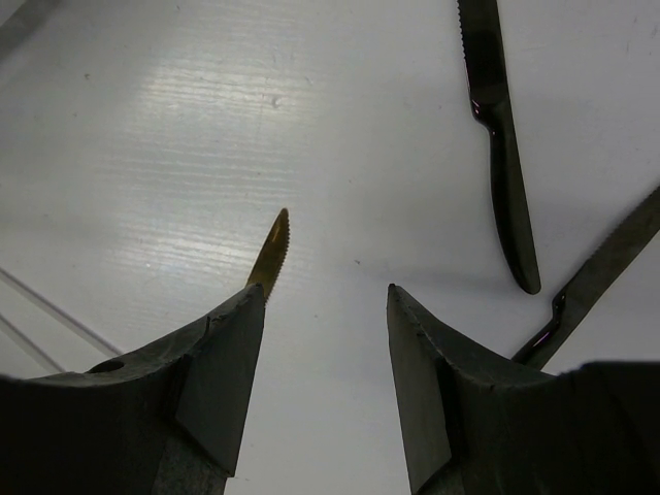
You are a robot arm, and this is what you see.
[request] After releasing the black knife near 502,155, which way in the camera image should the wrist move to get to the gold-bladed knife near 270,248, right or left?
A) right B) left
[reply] B
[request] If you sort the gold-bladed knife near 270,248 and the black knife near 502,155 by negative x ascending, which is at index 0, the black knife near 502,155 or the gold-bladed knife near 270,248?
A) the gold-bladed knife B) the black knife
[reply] B
